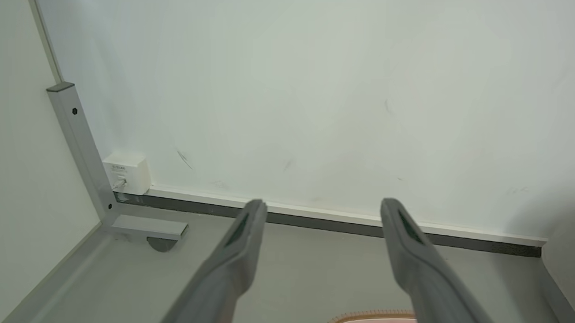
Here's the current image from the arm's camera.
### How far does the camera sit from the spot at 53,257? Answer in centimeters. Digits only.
54.8

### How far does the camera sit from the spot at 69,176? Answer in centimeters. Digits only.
57.4

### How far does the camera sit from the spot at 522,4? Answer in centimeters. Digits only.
46.2

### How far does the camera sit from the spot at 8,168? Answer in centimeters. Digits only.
46.4

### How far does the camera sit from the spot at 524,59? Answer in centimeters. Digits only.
49.9

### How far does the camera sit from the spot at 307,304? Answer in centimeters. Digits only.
58.3

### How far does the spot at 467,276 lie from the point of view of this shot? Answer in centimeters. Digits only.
65.4

